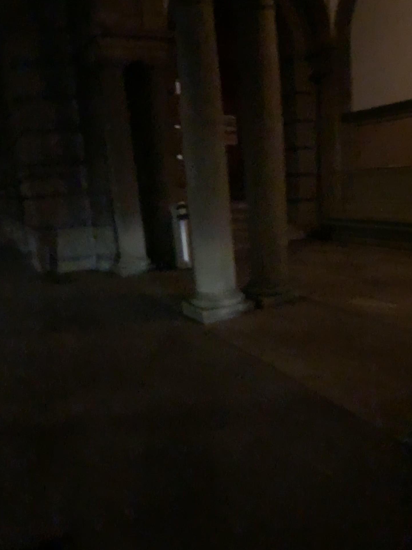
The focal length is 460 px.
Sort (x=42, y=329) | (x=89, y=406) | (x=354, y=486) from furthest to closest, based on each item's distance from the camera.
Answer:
(x=42, y=329) > (x=89, y=406) > (x=354, y=486)

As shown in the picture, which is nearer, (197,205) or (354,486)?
(354,486)

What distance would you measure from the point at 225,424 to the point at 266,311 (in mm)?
2055

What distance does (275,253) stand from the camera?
16.1 ft

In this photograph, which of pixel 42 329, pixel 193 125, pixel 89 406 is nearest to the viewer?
pixel 89 406

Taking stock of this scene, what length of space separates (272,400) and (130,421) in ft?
2.89

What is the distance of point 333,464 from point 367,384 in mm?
854

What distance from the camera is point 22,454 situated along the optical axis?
102 inches

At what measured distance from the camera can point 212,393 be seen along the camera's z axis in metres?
3.06

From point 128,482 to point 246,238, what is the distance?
3164 mm

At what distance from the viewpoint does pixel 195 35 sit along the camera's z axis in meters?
4.15

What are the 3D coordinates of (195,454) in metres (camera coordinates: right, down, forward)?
(-0.06, 0.94, 2.43)

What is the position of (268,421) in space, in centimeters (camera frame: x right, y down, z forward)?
(36, 84, 265)

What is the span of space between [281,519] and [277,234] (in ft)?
10.8

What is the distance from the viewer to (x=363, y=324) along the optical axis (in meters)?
3.99

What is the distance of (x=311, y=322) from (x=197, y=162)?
184 cm

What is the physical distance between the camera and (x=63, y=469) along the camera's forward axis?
2428 mm

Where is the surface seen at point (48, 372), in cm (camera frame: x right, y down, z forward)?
(-124, 76, 364)

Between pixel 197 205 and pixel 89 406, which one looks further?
pixel 197 205

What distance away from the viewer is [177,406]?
2.92m

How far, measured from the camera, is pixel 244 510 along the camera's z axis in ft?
6.59

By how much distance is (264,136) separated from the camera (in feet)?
15.3
